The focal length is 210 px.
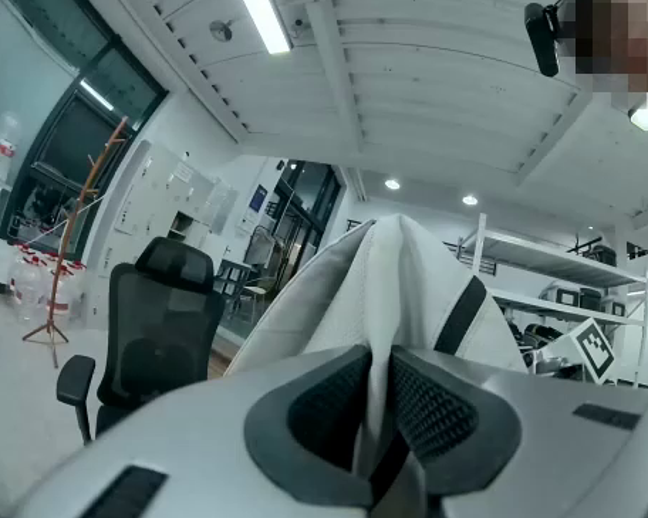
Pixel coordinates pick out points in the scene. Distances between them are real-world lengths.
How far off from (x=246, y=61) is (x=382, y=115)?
5.090ft

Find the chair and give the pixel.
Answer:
(157, 328)

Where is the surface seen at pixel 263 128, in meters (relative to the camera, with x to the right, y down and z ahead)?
(-0.959, -1.877, 2.855)

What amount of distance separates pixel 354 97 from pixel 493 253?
201.2 cm

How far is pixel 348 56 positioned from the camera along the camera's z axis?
1318mm

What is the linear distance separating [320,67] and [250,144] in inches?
72.88

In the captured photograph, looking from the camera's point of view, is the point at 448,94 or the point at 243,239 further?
the point at 243,239

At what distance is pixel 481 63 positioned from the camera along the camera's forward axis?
0.870 m

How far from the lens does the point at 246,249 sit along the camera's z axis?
4013 millimetres

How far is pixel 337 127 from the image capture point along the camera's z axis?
7.499ft

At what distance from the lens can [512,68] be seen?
30.21 inches

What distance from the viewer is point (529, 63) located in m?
0.650

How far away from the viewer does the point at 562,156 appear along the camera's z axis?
1070 millimetres

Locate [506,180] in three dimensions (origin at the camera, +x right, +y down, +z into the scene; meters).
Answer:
(1.984, -0.847, 1.724)

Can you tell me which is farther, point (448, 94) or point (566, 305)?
point (448, 94)

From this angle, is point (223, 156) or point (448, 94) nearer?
point (448, 94)

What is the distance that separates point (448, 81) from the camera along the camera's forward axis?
45.54 inches

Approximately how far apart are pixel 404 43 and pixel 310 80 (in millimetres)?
1011
